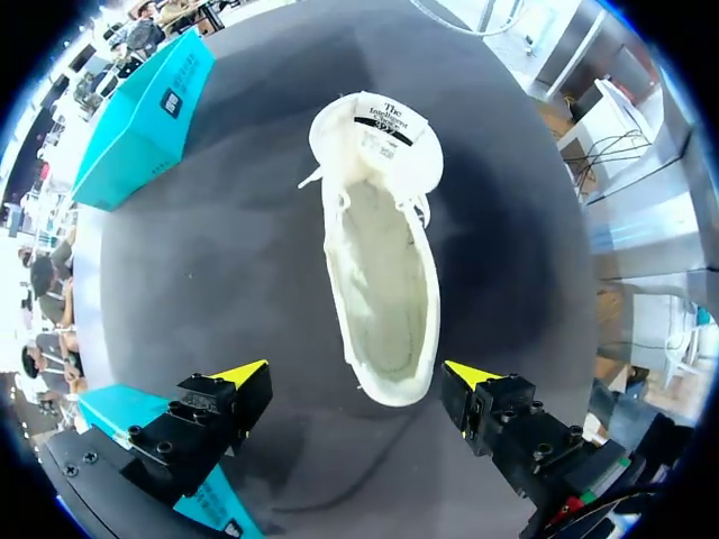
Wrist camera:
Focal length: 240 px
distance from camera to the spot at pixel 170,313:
11 inches
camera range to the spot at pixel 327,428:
10 inches
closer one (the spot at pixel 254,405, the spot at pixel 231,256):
The spot at pixel 254,405
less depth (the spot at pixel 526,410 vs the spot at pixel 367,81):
The spot at pixel 526,410
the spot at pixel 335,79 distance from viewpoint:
11 inches
